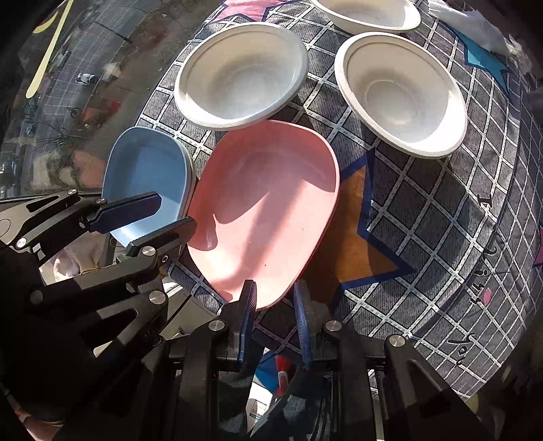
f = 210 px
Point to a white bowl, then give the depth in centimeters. (241, 73), 18 cm
